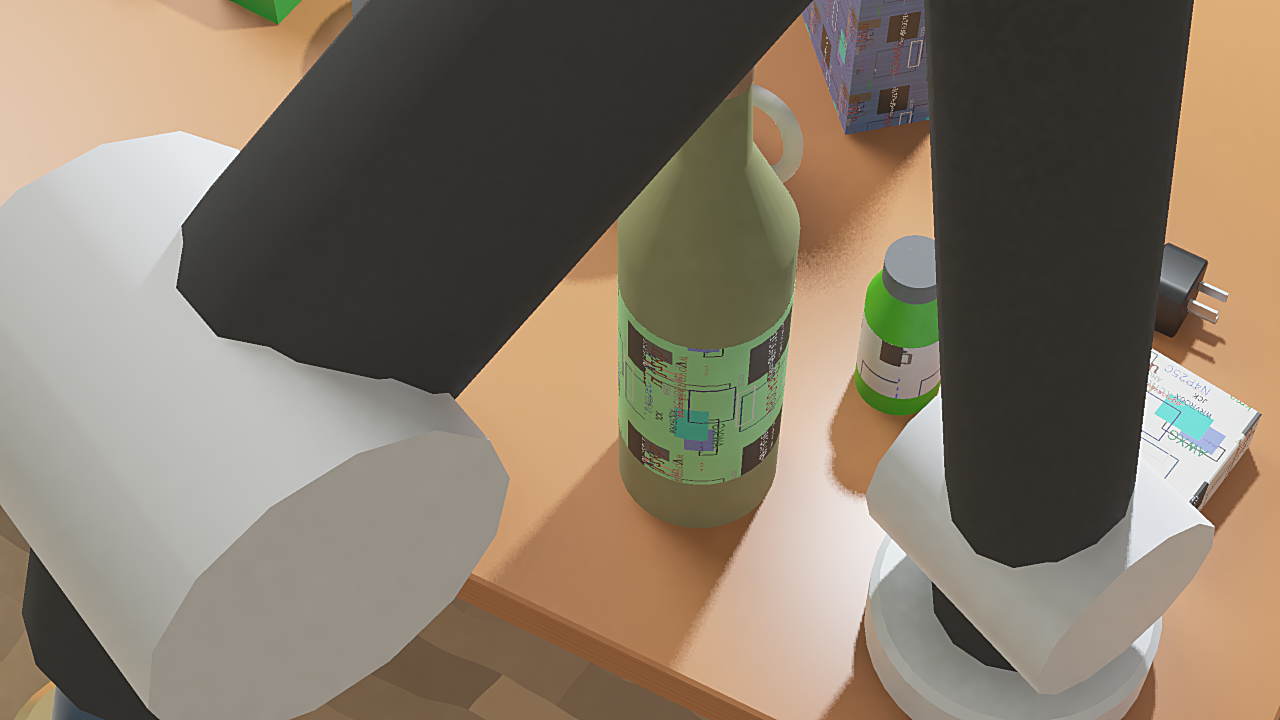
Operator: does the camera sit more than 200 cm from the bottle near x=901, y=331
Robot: no
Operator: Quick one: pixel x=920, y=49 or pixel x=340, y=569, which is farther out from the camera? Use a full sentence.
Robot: For pixel x=340, y=569 versus pixel x=920, y=49, the deeper object is pixel x=920, y=49.
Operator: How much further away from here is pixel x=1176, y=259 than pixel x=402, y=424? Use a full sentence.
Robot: The additional distance from the camera to pixel x=1176, y=259, beyond pixel x=402, y=424, is 64.5 cm.
